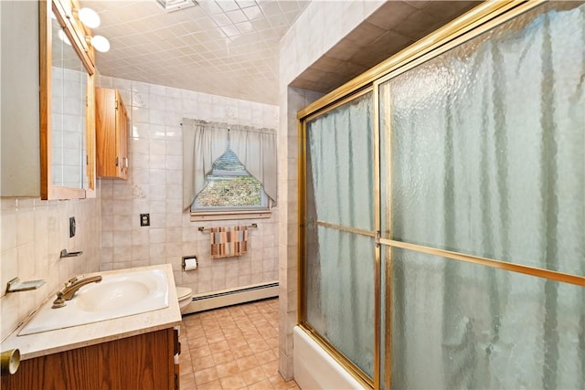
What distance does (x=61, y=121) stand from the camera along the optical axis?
1.07 m

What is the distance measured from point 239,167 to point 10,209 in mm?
2204

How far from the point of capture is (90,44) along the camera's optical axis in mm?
1420

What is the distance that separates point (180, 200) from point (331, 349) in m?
2.12

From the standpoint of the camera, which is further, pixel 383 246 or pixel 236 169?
pixel 236 169

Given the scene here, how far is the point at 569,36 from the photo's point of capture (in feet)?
2.17

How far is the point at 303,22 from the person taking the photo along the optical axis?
1.56 metres

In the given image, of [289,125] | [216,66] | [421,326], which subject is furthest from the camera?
[216,66]

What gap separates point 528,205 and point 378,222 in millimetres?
546

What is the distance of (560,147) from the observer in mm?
678

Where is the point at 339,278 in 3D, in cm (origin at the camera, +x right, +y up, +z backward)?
(28, -50, -153)

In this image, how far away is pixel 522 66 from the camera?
744 millimetres

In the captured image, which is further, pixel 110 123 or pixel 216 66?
pixel 216 66

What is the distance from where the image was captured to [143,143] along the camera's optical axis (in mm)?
2611

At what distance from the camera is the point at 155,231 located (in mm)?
2686

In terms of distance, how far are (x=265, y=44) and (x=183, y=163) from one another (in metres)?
1.53

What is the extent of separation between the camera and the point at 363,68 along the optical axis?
1558 mm

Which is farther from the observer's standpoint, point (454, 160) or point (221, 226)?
point (221, 226)

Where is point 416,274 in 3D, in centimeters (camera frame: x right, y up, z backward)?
(51, -33, -105)

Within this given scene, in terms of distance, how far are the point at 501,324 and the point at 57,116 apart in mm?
1742

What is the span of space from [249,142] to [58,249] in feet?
6.82

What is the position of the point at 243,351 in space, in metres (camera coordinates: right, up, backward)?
(-0.42, -1.35, -2.19)

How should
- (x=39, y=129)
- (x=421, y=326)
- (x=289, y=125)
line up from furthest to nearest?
(x=289, y=125) → (x=421, y=326) → (x=39, y=129)
